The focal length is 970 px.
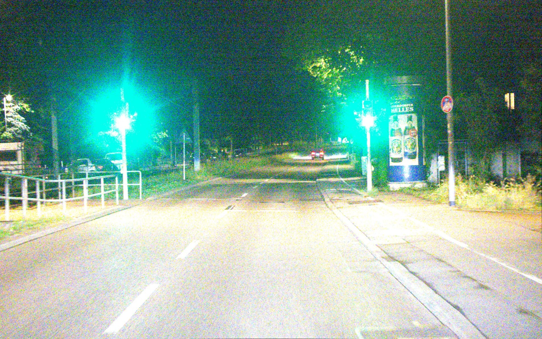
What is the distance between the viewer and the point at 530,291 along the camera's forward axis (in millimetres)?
10100

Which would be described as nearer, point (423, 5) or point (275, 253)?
point (275, 253)

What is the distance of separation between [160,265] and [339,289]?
10.6 feet

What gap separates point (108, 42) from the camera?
209 ft

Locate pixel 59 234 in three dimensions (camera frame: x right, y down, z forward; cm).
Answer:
(-398, 128, 1836)

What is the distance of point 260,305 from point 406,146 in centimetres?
2573

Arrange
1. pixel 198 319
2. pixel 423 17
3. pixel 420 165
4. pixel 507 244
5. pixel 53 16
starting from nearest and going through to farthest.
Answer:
pixel 198 319 → pixel 507 244 → pixel 420 165 → pixel 423 17 → pixel 53 16

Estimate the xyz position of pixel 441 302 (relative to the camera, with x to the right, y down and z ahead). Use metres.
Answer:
(1.71, 1.35, 9.61)

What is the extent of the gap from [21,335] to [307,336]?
2.45 m

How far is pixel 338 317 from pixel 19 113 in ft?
221

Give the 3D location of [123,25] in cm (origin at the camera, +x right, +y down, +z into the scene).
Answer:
(-970, -929, 6439)

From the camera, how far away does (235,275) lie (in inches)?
494

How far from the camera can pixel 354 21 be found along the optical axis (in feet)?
172

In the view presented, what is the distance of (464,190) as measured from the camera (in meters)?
27.6

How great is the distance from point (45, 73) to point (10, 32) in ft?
72.8

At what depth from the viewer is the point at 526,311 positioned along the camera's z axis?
887 cm

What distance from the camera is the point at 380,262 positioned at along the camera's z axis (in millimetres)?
13967

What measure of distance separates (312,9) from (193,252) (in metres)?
41.0

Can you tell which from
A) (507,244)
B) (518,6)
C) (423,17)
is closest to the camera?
(507,244)

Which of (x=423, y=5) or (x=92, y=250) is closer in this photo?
(x=92, y=250)

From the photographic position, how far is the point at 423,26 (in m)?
51.8

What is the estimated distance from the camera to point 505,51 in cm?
5571

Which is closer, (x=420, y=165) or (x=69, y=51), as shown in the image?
(x=420, y=165)
